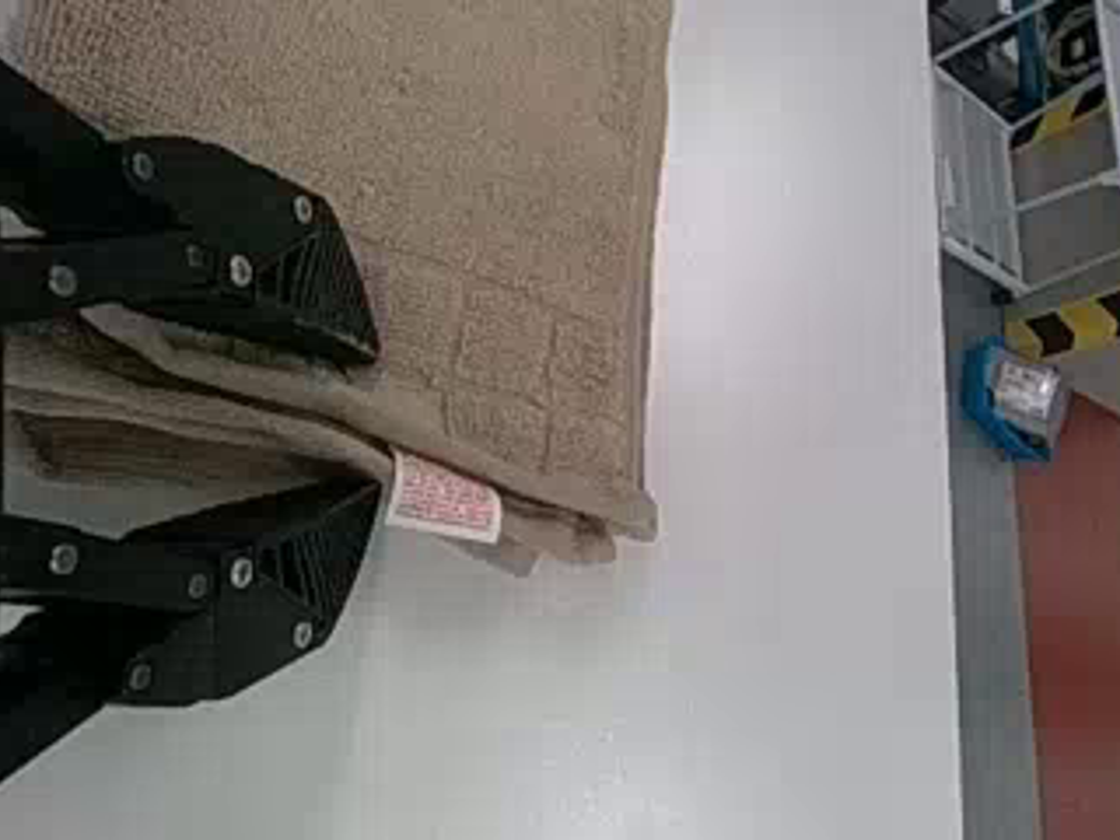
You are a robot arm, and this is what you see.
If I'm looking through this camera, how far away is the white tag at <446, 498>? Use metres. The depth is 0.194 metres.
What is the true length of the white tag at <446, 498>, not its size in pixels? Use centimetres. Probably 3.0 centimetres.
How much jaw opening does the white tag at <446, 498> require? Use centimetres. That'd be about 1.6 centimetres.
